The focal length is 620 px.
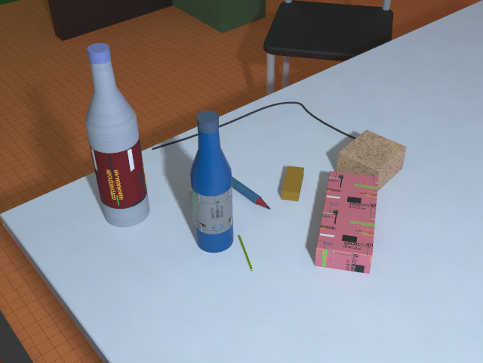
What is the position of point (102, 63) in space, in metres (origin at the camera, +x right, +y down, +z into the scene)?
(-0.191, -0.161, 0.854)

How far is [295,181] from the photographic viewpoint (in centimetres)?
107.1

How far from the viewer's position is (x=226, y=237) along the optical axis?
955 mm

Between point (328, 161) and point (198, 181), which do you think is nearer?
point (198, 181)

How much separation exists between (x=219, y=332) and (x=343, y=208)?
0.285 meters

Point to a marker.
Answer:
(248, 193)

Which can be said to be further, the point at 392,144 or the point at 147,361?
the point at 392,144

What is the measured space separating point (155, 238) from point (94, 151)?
17.0 cm

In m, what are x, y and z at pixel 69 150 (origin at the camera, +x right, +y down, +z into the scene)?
(-0.688, -0.125, 2.495)

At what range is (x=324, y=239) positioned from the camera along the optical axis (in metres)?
0.931

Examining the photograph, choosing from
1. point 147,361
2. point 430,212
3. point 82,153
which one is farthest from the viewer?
point 82,153

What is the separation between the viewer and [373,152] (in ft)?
3.542

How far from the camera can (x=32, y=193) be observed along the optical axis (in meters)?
2.286

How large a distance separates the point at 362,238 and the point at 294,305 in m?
0.146

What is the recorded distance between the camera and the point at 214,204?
0.905m

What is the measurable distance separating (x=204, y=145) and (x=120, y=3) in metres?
2.715

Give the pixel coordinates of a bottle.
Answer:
(115, 145)

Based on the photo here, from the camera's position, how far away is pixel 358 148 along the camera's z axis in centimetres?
108.9

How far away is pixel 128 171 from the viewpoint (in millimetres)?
950
